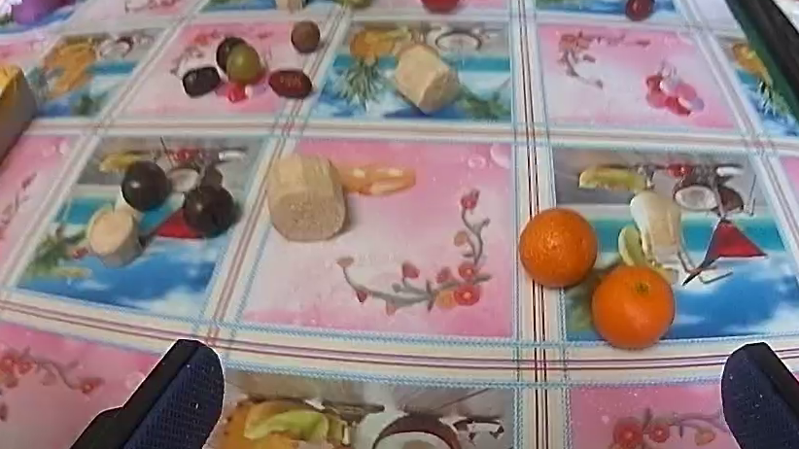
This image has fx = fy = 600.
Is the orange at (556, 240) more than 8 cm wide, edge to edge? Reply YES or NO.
NO.
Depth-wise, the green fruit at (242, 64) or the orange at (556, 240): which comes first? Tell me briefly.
It's the orange.
